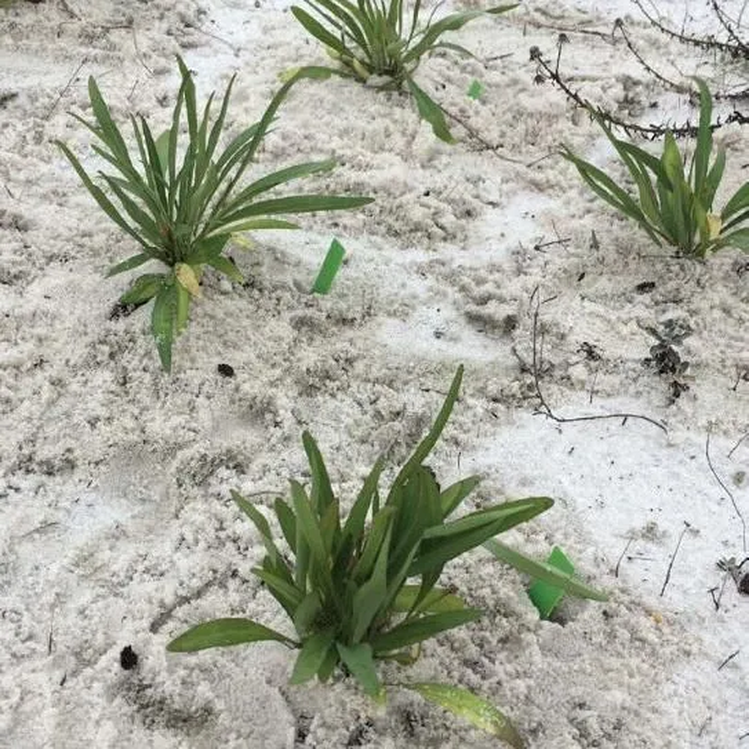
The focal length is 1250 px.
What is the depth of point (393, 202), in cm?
99.3
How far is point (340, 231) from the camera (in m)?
0.97
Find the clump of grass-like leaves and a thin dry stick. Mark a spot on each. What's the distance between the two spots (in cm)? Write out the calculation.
Clump of grass-like leaves: pixel (374, 574), depth ≈ 61.4 cm
Thin dry stick: pixel (540, 392), depth ≈ 84.1 cm
Gap across the image ≈ 14.1 cm
Depth gap = 84.1 - 61.4 = 22.7 cm
Total distance = √(gap across the image² + depth gap²) = √(14.1² + 22.7²) = 26.7 cm
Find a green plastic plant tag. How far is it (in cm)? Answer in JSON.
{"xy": [548, 591], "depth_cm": 71.0}
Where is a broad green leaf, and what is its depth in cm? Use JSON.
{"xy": [291, 207], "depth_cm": 88.1}
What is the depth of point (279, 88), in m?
1.12
